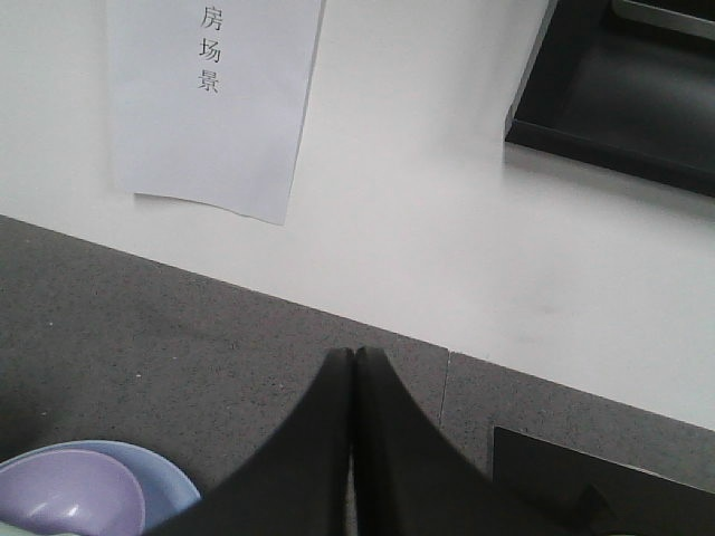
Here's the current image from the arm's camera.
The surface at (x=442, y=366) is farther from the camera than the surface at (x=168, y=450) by 155 mm.
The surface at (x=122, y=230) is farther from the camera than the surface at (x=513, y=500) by 663 mm.
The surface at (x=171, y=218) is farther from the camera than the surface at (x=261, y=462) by 627 mm.
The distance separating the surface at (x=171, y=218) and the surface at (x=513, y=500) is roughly 688 mm.
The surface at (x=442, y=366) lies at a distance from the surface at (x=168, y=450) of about 325 mm.
